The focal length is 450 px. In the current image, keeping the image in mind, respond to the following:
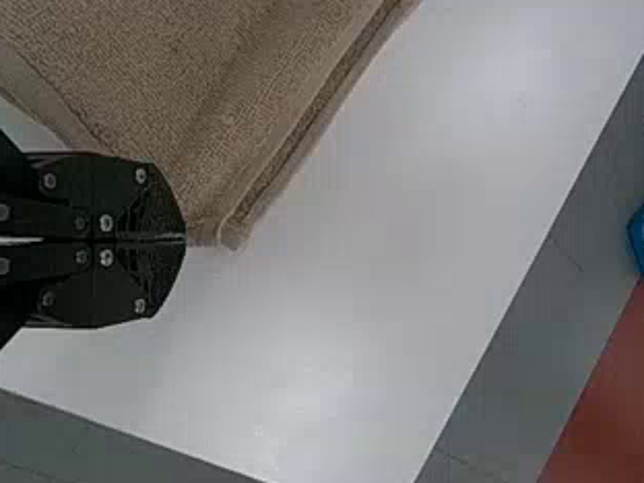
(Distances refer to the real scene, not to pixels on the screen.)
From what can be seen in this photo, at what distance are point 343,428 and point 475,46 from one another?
0.933 ft

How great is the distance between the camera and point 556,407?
171.4 centimetres

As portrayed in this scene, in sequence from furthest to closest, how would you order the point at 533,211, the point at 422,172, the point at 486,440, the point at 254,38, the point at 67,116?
the point at 486,440, the point at 533,211, the point at 422,172, the point at 254,38, the point at 67,116

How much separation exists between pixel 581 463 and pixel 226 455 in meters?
2.102

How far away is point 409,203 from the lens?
308 millimetres

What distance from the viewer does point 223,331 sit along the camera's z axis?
265 mm

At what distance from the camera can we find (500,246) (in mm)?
350

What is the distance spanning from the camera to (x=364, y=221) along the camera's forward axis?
11.61 inches

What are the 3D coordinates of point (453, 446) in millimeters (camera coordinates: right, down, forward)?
(442, 692, 1495)

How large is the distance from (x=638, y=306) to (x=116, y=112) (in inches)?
87.61

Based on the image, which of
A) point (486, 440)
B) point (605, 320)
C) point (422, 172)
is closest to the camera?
point (422, 172)

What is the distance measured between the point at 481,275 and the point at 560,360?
160.8 centimetres

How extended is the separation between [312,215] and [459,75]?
147mm

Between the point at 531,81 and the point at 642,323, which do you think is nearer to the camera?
the point at 531,81

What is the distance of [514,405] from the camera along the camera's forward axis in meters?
1.603

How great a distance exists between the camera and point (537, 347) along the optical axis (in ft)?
5.283

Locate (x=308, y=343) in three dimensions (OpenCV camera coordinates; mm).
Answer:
(-8, 66, 290)

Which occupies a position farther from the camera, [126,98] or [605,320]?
[605,320]

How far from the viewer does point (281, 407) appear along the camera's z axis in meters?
0.288

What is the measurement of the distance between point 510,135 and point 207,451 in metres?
0.306

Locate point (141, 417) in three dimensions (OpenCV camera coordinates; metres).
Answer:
(-0.100, 0.098, 0.252)

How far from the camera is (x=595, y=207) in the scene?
1.639 m

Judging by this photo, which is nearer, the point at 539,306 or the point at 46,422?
the point at 46,422
